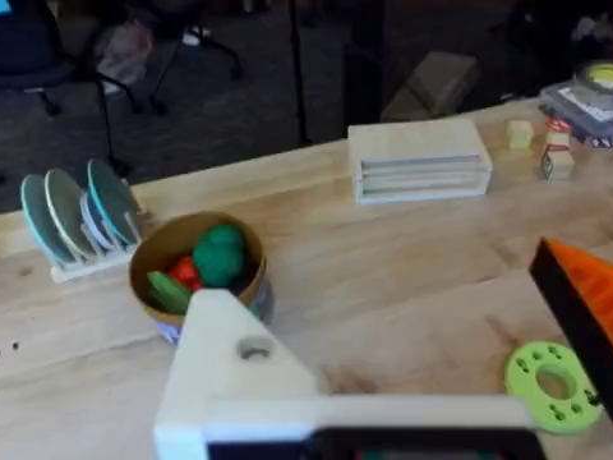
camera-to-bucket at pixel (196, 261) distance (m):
0.497
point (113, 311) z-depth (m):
0.564
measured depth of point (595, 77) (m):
0.725
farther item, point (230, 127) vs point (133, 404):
point (230, 127)
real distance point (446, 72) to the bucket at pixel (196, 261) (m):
2.081
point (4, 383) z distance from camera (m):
0.508
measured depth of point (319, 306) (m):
0.549
